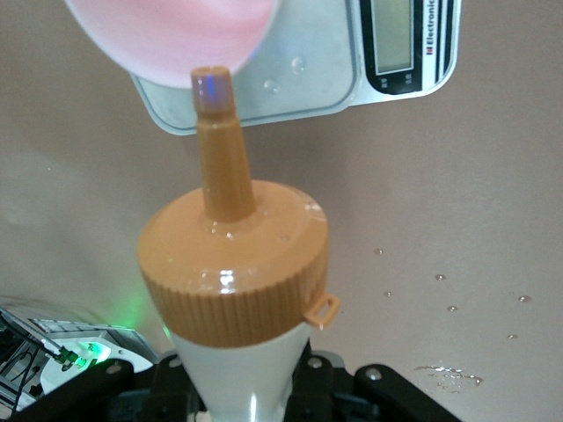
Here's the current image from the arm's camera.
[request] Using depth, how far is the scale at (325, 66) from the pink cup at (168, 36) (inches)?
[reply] ~3.8 in
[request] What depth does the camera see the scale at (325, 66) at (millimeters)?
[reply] About 198 mm.
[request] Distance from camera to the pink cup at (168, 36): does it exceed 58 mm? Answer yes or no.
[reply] yes
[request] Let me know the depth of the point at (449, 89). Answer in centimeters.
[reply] 22.7 cm or so.
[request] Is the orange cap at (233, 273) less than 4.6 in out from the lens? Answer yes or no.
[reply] yes
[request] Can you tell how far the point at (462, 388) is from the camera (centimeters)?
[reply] The camera is 47.6 cm from the point at (462, 388).
